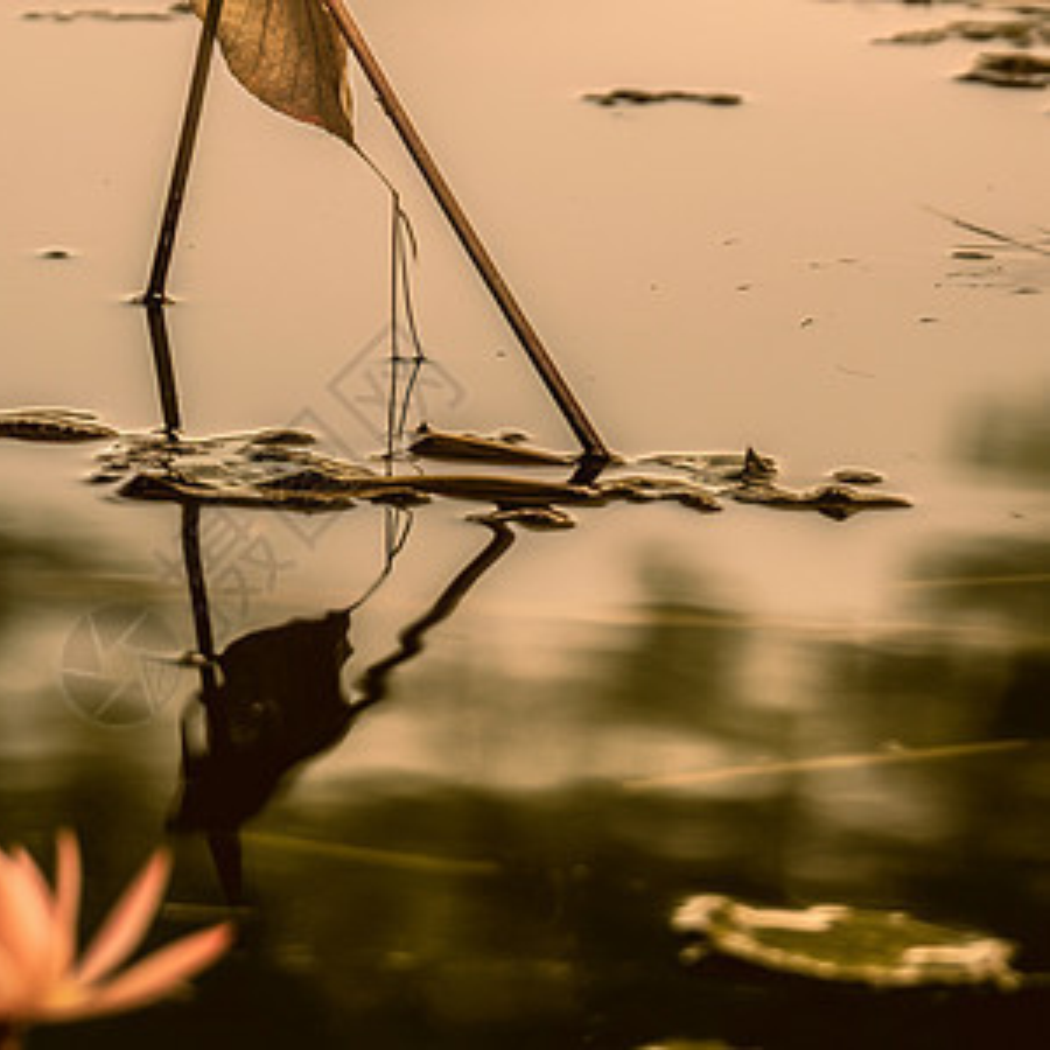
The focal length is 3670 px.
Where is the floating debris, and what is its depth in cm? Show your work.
Pixel: (845, 943)
Opposite edges: (673, 922), (1020, 974)
Apparent size = sqrt((1020 - 673)**2 + (974 - 922)**2) = 351 px
Physical size ~ 11.0 cm
Distance from the camera = focal length * physical size / apparent size = 3670 * 11.0 / 351 = 115.0 cm
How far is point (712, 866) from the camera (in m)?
1.209
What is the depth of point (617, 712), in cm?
134.5
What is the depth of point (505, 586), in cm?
149.4
